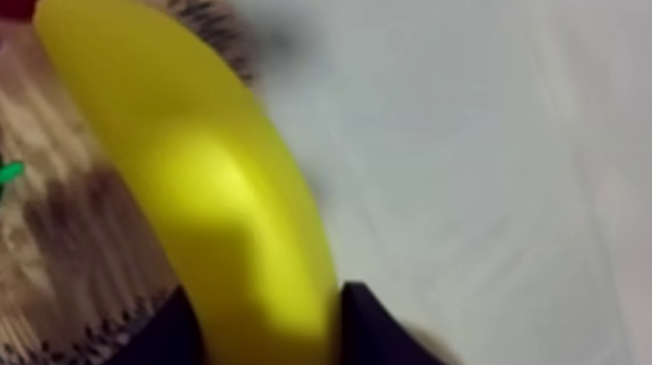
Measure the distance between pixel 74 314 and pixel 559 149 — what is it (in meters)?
0.38

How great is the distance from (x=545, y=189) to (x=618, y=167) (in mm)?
73

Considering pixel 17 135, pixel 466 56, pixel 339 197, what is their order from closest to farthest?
pixel 17 135 → pixel 339 197 → pixel 466 56

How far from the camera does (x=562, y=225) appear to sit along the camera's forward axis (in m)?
0.42

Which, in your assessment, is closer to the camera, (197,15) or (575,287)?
(197,15)

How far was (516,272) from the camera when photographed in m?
0.41

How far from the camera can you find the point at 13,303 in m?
0.27

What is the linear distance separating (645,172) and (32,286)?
458mm

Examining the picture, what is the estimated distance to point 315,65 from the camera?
0.34 meters

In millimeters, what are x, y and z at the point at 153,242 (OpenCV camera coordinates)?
(-98, 34, 294)

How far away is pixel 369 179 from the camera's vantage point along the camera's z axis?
1.158ft

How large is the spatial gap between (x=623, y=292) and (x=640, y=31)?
254mm

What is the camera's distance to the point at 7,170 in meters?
0.26

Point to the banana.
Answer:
(204, 189)

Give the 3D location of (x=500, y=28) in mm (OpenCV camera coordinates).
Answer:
(135, -119, 390)

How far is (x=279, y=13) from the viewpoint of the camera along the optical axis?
0.32m

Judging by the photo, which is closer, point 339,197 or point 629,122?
point 339,197

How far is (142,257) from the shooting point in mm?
292
